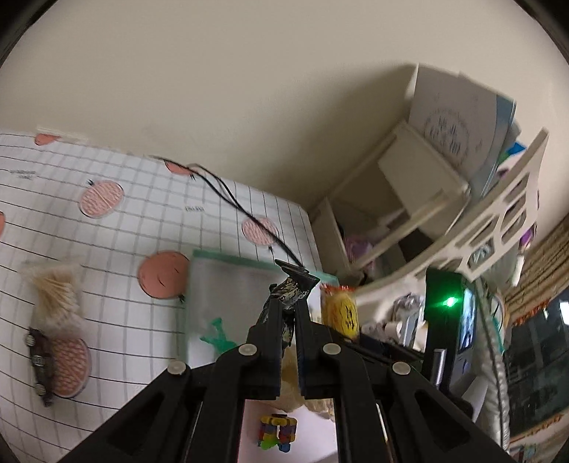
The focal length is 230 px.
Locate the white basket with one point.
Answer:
[507, 215]

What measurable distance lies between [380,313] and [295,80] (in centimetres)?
48.3

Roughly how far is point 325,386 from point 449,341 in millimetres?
100

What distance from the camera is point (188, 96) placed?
0.320m

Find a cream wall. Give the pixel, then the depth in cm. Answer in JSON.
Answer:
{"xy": [212, 86], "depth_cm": 31.7}

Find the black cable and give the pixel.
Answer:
(228, 196)

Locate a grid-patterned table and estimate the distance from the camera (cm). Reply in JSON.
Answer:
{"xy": [102, 230], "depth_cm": 21.2}

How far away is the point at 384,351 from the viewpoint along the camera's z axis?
0.649 feet

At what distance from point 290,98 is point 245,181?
0.685 ft

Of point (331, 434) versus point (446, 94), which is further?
point (446, 94)

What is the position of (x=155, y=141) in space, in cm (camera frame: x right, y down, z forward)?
(-25.1, -18.0, 36.7)

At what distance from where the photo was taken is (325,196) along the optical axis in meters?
0.571

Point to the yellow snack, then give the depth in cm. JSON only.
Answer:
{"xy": [339, 311], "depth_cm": 23.1}

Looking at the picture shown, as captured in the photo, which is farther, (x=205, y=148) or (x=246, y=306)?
(x=205, y=148)

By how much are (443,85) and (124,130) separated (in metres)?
0.588

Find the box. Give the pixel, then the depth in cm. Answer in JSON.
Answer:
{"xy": [198, 289], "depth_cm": 24.6}

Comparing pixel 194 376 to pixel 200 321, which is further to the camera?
pixel 200 321

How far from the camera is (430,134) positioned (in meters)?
0.338

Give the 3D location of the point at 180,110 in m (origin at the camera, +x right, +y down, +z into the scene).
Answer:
(-0.187, -0.221, 0.336)

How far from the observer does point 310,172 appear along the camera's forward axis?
0.506 metres

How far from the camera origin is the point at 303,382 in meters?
0.063

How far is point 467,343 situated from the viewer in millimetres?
98

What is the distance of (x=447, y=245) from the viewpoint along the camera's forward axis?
242 mm
